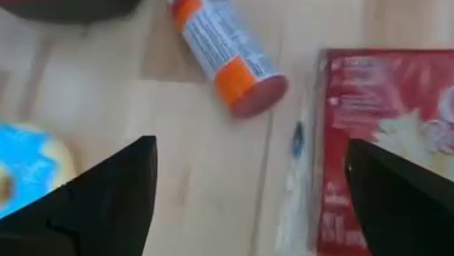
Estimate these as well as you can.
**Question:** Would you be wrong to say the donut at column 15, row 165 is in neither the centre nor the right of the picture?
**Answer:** no

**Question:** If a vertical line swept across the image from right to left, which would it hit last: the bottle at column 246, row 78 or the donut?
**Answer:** the donut

